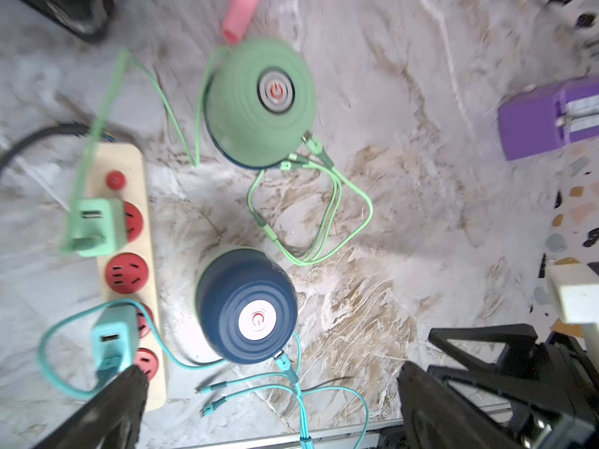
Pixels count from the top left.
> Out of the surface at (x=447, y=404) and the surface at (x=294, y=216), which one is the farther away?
The surface at (x=294, y=216)
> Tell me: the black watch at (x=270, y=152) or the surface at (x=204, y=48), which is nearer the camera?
The camera can't see the black watch from here.
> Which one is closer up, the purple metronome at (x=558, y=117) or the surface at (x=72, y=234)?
The surface at (x=72, y=234)
